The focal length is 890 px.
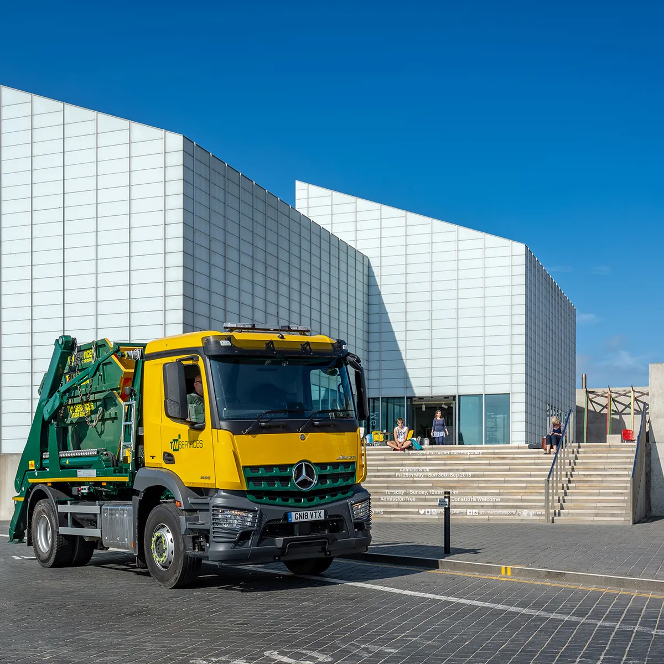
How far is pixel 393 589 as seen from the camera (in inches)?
421

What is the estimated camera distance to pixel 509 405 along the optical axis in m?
48.3

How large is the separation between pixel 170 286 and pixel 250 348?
21142 mm

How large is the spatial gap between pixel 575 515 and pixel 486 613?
12.1 metres

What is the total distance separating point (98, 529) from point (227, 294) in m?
22.6

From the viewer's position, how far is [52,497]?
44.4 feet

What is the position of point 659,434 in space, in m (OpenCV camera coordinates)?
(8.46, 2.65, 23.05)

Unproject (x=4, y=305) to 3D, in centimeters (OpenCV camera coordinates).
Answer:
(-1253, -103, 3409)

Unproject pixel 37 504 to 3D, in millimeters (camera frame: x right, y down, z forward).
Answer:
(-4683, 2739, 14172)

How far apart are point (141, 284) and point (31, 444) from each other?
57.9 ft

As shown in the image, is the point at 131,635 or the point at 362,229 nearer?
the point at 131,635

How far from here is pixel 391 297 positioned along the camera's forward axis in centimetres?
5103

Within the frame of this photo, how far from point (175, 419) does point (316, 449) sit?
175 centimetres

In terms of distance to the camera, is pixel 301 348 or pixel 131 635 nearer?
pixel 131 635

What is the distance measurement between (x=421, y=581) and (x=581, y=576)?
1.99 meters

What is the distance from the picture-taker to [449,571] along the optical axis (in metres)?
12.4

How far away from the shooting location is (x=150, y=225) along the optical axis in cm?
3206

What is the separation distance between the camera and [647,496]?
2292 cm

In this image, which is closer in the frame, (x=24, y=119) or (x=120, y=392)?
(x=120, y=392)

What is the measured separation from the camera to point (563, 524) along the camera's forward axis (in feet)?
65.0

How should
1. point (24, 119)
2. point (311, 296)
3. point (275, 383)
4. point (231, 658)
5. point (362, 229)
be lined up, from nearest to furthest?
point (231, 658) → point (275, 383) → point (24, 119) → point (311, 296) → point (362, 229)

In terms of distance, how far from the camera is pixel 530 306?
5075 cm

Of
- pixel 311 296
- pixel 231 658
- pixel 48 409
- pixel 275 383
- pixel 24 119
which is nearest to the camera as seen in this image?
pixel 231 658
